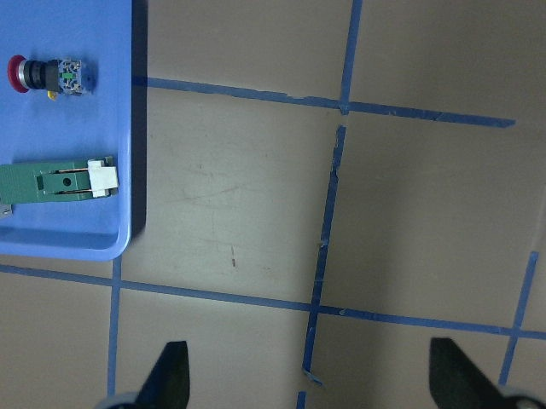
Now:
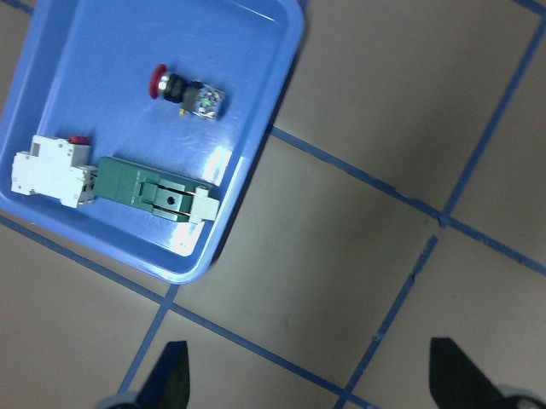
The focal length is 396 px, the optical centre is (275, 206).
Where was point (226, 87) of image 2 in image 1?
[88, 56]
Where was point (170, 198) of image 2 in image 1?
[65, 180]
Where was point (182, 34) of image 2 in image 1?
[27, 22]
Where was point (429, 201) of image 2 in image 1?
[322, 94]
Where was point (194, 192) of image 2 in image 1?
[87, 166]
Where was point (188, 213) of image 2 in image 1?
[90, 188]
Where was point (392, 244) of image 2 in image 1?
[303, 149]
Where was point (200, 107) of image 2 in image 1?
[64, 83]
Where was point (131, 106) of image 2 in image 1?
[10, 109]
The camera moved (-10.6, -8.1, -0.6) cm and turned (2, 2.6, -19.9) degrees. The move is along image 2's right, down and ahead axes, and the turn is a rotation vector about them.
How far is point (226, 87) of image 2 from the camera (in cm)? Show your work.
Match in image 1: (88, 56)
Lens distortion: small
Corrected for the turn = (88, 56) rotated by (-2, -2.6, 19.9) degrees = (130, 11)
Disparity in x = 130 - 226 = -96 px
Pixels from centre = 130 - 275 = -145 px
Depth = (focal length · move right - pixels from centre · move ahead) / disparity = (396 · (-10.6) - (-145) · (-0.6)) / (-96) = (-4197.6 - 87) / (-96) = -4284.6 / (-96) = 44.6 cm
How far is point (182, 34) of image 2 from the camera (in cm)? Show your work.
Match in image 1: (27, 22)
Lens distortion: small
Corrected for the turn = (27, 22) rotated by (-2, -2.6, 19.9) degrees = (83, -43)
Disparity in x = 83 - 182 = -99 px
Pixels from centre = 83 - 275 = -192 px
Depth = (focal length · move right - pixels from centre · move ahead) / disparity = (396 · (-10.6) - (-192) · (-0.6)) / (-99) = (-4197.6 - 115.2) / (-99) = -4312.8 / (-99) = 43.6 cm
